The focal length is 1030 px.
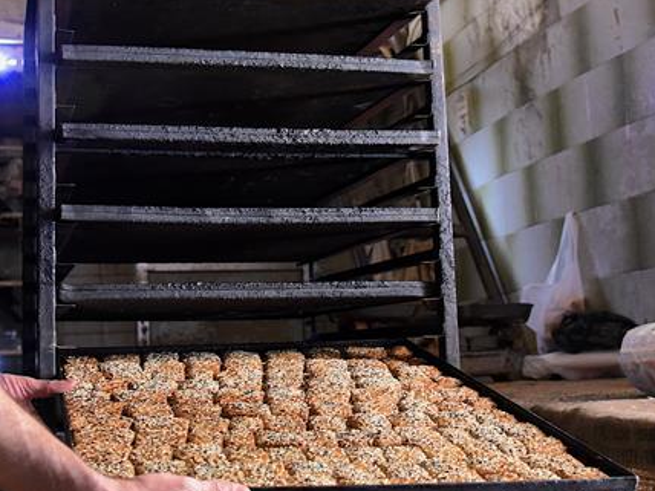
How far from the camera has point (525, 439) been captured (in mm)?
1728

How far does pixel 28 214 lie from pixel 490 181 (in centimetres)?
366

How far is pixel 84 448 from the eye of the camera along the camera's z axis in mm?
1590

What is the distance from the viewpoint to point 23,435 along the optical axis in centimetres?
117

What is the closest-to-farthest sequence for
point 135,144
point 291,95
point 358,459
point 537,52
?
point 358,459, point 135,144, point 291,95, point 537,52

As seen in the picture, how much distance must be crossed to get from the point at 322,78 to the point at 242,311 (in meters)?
0.62

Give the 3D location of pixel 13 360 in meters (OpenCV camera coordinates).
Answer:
(-1.51, 0.55, 4.93)

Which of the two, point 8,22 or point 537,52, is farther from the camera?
point 8,22

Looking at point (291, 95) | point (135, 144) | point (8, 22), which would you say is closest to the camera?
point (135, 144)

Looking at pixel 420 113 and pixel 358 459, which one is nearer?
pixel 358 459

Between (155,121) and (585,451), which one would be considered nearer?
(585,451)

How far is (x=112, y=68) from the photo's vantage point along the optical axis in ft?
6.60

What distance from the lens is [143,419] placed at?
69.0 inches

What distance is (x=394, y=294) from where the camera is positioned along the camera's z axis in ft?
6.92

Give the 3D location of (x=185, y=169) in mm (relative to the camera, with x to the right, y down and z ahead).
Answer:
(-339, -183, 2449)

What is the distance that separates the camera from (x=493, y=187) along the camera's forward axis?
550cm

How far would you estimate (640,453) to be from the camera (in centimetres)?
189

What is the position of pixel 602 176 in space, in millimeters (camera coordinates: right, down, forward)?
(1147, -292, 4388)

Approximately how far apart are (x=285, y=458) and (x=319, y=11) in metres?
0.99

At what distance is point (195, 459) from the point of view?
1.60 m

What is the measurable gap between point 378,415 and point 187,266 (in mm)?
4351

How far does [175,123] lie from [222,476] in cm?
122

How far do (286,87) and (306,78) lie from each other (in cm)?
9
